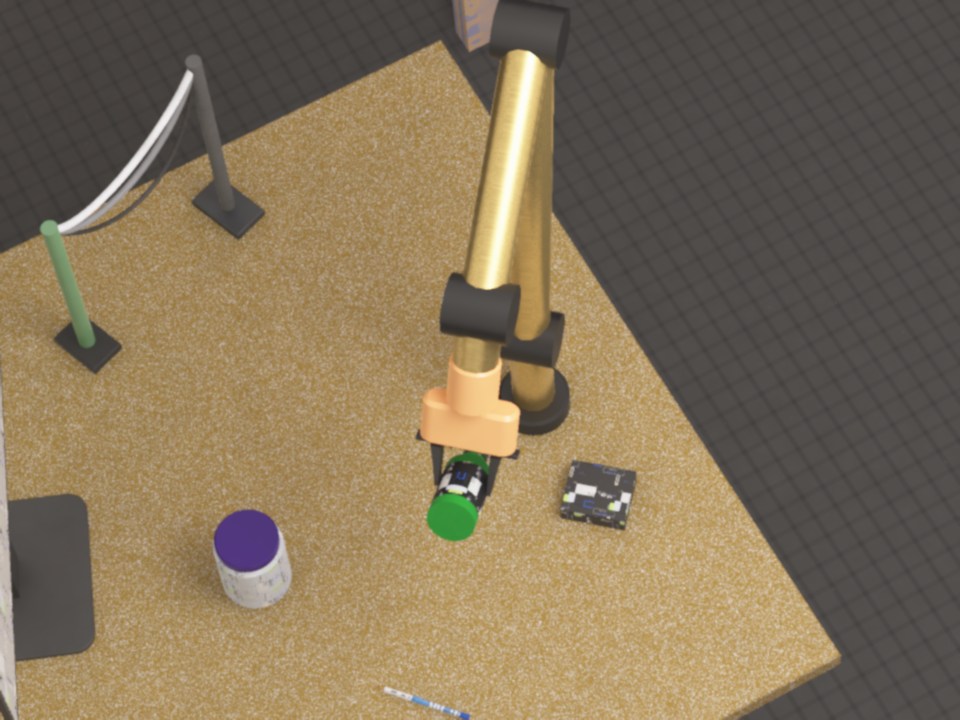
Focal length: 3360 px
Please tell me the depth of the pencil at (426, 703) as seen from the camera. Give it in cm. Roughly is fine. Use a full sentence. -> The pencil at (426, 703) lies at roughly 412 cm from the camera.
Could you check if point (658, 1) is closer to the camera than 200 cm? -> no
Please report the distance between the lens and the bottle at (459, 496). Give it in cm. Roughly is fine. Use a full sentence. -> The estimated depth of the bottle at (459, 496) from the camera is 382 cm.
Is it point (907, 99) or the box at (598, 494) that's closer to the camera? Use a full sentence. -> Measured from the camera, the closer of point (907, 99) and the box at (598, 494) is the box at (598, 494).
